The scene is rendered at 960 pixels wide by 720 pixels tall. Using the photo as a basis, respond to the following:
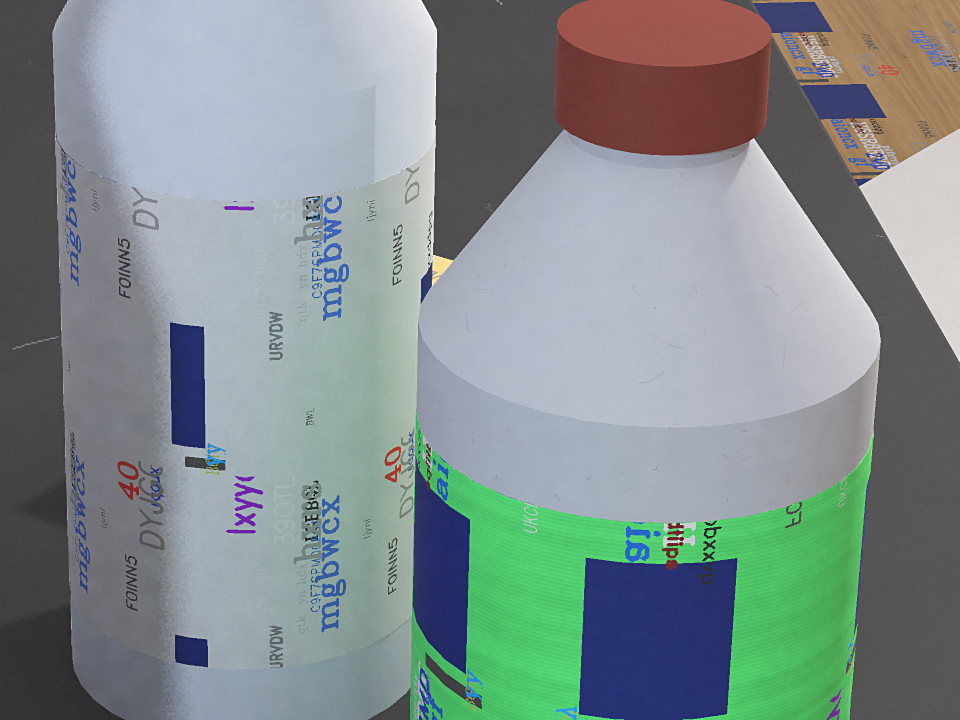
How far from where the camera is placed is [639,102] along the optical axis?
46.0 cm

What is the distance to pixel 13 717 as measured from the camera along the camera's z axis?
22.99 inches

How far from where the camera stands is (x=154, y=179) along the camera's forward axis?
535 millimetres

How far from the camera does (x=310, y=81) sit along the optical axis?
529mm

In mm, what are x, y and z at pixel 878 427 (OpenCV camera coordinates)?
(82, 14, 693)

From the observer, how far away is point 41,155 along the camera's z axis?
81.3cm

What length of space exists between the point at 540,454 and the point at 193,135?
3.77 inches

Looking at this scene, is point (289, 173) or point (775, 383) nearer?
point (775, 383)

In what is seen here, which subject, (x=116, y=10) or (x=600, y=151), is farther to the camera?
(x=116, y=10)

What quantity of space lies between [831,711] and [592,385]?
0.233 ft

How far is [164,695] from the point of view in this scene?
577 millimetres

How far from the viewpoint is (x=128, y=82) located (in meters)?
0.531

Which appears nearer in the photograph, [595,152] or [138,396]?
[595,152]

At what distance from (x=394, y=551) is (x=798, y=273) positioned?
0.128 meters

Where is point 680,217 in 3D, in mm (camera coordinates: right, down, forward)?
(28, -20, 465)

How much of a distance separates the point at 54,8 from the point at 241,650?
37.2 centimetres

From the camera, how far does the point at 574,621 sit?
1.560 feet

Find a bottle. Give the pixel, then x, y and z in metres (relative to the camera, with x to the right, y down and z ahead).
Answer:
(643, 408), at (0.022, 0.007, 0.461)
